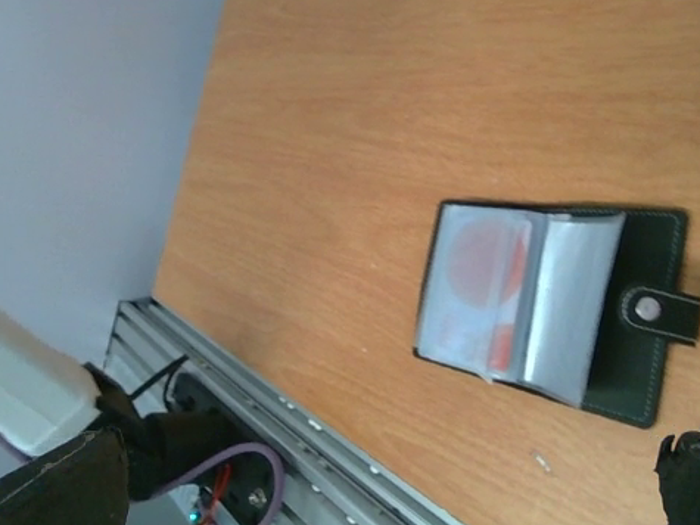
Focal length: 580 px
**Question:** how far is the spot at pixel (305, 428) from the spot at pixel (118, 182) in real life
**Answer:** Estimated: 43.1 centimeters.

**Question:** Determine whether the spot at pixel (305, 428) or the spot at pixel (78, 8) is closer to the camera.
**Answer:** The spot at pixel (305, 428), I think.

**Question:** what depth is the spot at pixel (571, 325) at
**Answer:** The camera is 28.7 centimeters from the spot at pixel (571, 325).

